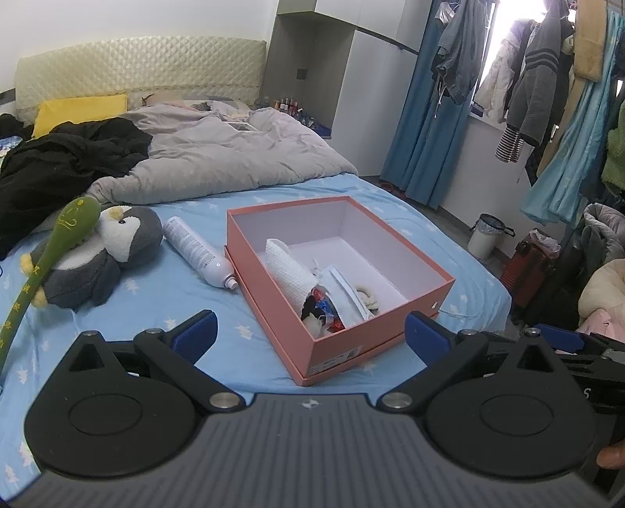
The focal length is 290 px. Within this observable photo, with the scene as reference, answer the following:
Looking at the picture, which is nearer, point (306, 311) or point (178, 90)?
point (306, 311)

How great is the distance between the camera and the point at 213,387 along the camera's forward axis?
0.064 metres

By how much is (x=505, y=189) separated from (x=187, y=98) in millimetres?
2394

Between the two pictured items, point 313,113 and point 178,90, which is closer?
point 178,90

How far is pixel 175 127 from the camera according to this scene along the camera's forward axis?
1014 millimetres

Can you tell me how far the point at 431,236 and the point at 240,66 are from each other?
173.8 cm

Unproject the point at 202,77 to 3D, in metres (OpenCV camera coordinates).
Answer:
(-0.734, -1.128, 1.635)

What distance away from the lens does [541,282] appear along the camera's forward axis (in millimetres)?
1288

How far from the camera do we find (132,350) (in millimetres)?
80

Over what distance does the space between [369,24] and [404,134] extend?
3.433 ft

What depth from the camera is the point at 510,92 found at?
3.784ft

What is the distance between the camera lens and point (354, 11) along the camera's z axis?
4.770 feet

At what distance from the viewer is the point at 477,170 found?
2033 millimetres

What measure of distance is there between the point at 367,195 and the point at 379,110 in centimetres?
149.1

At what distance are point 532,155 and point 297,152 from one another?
1.078 m

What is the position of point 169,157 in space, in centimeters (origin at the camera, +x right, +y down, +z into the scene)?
(-43.1, -26.6, 78.7)

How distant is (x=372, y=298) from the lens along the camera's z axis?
576 millimetres

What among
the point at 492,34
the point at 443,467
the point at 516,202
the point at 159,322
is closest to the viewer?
the point at 443,467

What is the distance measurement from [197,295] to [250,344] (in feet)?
0.474

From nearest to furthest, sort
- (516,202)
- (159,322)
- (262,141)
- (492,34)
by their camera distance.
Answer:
(159,322)
(262,141)
(492,34)
(516,202)

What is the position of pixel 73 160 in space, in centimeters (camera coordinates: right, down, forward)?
(-60.9, -21.8, 53.9)

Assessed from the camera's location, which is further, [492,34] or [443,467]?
[492,34]

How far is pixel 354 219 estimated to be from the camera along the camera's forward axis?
0.692m
